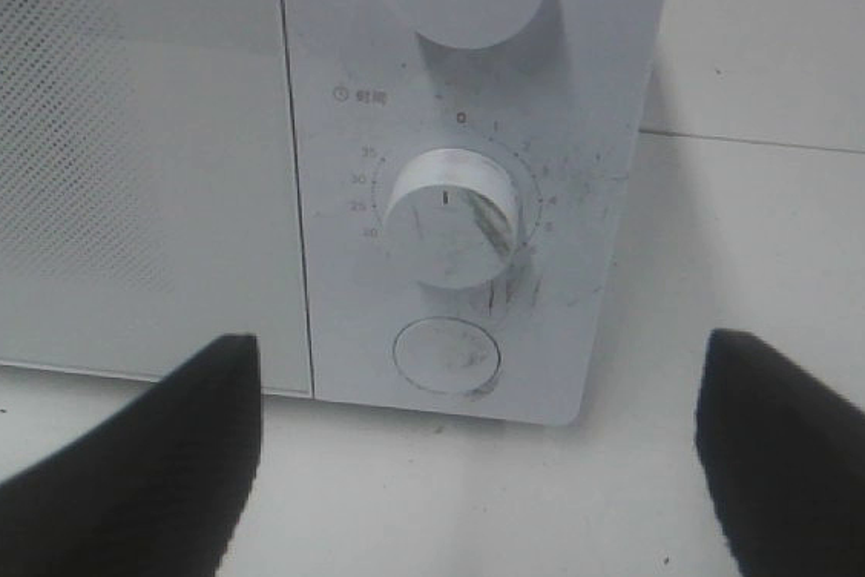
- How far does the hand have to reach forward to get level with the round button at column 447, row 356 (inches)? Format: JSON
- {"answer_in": 4.6}
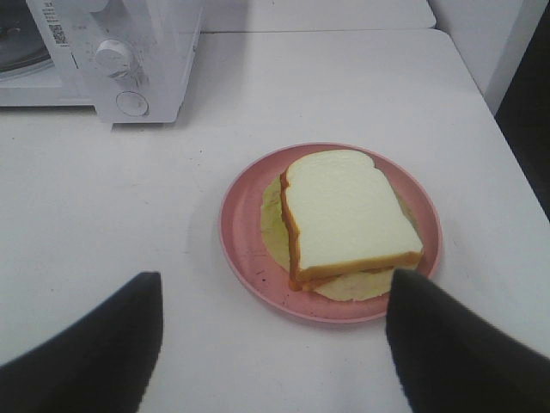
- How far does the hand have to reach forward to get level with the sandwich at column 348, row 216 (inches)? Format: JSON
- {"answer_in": 9.4}
